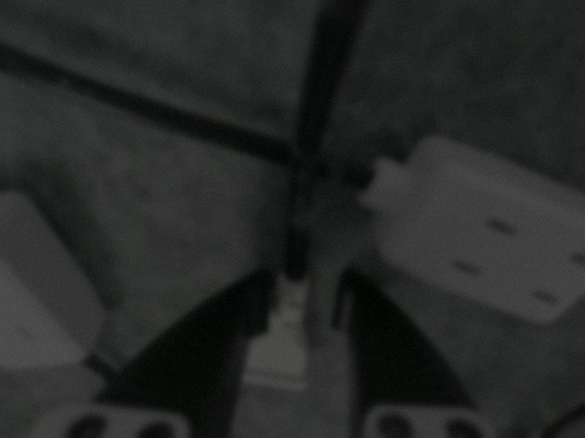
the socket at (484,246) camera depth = 0.09 meters.
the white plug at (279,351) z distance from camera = 0.13 meters.
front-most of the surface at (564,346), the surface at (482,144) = The surface at (482,144).
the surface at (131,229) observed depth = 0.12 meters.
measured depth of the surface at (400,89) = 0.09 meters.
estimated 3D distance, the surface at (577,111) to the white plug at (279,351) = 0.10 meters.
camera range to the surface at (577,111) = 0.09 meters.
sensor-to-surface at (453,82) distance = 0.09 meters.
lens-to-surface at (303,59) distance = 0.09 meters.
